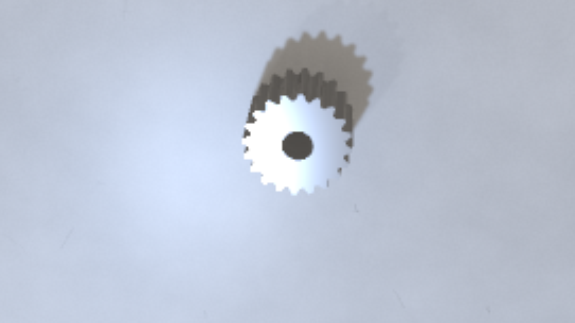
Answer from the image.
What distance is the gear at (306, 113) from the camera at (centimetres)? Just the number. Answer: 31.9
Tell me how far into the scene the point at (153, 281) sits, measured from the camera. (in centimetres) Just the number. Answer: 37.5
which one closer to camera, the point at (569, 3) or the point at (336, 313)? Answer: point at (569, 3)
